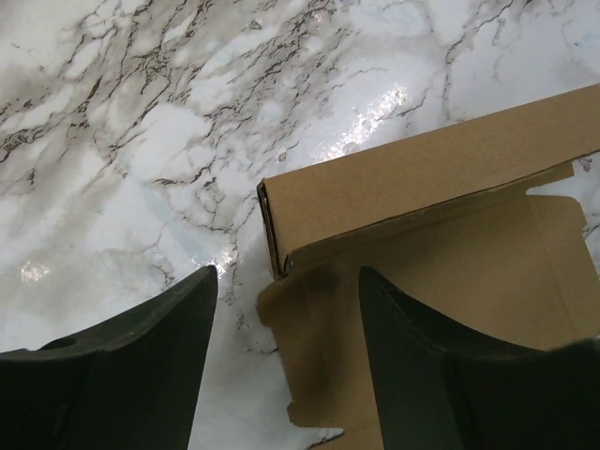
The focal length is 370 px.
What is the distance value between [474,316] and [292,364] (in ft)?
0.298

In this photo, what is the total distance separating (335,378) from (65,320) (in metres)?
0.129

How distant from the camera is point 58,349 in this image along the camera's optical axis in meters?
0.069

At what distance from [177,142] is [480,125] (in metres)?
0.137

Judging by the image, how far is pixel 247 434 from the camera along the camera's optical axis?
6.62 inches

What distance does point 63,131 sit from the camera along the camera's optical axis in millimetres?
177

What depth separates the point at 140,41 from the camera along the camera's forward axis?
0.182 m

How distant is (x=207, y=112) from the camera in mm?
181

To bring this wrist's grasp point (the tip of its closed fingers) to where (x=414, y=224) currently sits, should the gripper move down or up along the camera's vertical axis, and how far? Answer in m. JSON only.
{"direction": "up", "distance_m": 0.021}

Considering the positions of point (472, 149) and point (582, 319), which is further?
point (582, 319)

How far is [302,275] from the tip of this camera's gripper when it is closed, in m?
0.027

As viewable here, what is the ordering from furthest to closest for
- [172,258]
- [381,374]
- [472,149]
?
[172,258], [381,374], [472,149]

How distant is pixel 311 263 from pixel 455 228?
2.87 inches

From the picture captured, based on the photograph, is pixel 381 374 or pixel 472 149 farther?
pixel 381 374

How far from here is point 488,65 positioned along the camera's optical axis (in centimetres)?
18.9

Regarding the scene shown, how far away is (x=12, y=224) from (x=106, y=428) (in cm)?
14.9

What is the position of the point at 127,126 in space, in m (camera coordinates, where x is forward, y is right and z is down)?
(0.178, -0.085, -0.051)

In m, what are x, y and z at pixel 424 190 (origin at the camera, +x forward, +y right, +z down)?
(0.086, 0.028, -0.009)

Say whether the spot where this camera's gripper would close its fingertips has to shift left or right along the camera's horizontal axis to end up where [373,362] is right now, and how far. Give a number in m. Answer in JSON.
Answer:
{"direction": "right", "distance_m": 0.030}

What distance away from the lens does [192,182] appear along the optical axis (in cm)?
17.7

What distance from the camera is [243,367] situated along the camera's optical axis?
0.560 feet

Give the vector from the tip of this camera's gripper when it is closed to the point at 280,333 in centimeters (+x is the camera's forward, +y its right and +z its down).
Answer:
(2.3, -0.4, 3.0)

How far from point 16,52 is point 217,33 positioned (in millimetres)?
99

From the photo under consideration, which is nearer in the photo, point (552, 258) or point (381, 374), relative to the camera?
point (381, 374)

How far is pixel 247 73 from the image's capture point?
183 mm

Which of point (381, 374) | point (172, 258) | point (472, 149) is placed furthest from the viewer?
point (172, 258)

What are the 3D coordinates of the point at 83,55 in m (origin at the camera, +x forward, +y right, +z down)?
(0.181, -0.109, -0.086)
